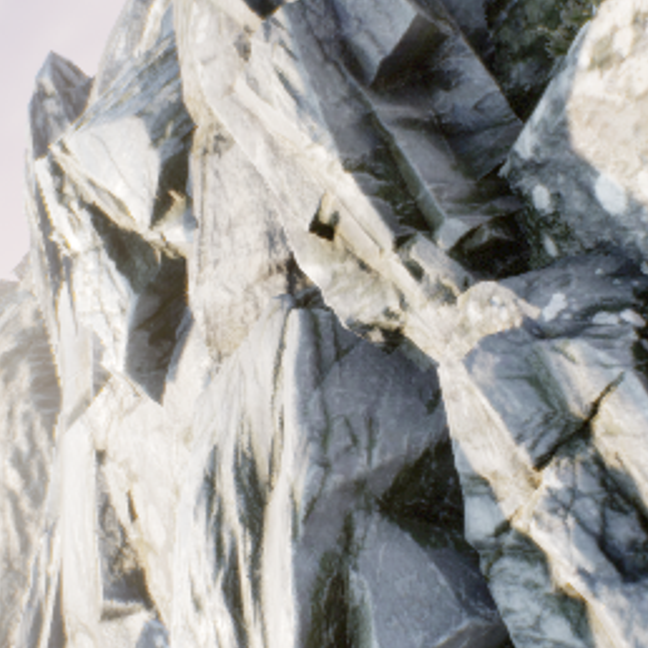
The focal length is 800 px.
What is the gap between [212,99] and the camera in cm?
755

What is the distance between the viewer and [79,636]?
17116 mm

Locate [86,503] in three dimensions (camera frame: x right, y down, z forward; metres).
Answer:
(-4.87, 3.68, 16.32)

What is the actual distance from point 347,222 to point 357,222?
0.20m

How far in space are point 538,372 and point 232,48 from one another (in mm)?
4117

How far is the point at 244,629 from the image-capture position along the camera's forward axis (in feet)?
24.7

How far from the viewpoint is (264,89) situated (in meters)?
6.62

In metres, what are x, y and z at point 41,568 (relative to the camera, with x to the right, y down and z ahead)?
(-7.77, 6.72, 21.86)

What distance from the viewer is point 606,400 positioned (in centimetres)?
500

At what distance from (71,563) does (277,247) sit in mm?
11333

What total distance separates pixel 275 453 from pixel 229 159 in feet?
12.7

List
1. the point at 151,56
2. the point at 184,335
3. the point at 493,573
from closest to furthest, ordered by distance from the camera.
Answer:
the point at 493,573
the point at 184,335
the point at 151,56

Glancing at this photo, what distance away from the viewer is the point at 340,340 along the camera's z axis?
781 centimetres

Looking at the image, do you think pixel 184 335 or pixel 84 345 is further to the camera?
pixel 84 345

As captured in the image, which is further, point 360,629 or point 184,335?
point 184,335

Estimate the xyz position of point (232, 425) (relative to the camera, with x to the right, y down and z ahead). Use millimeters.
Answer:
(-1071, 1181, 9280)

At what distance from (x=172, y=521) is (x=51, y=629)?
30.5 feet

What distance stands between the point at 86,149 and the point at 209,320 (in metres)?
4.41

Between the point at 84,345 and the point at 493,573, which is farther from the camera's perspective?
the point at 84,345

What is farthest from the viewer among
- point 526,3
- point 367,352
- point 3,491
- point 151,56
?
point 3,491

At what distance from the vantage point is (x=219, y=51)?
7.41 m

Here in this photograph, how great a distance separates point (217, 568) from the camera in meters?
8.08

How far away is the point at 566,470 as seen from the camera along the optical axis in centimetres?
505
